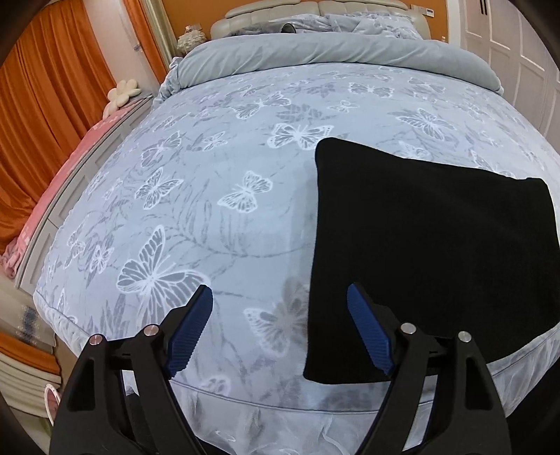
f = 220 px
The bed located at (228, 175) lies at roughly 318 mm from the camera.
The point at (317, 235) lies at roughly 197 mm from the camera.
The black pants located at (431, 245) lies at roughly 165 mm from the camera.
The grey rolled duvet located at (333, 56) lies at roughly 669 mm from the camera.
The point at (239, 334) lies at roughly 176 mm from the camera.
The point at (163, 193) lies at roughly 331 mm from the camera.
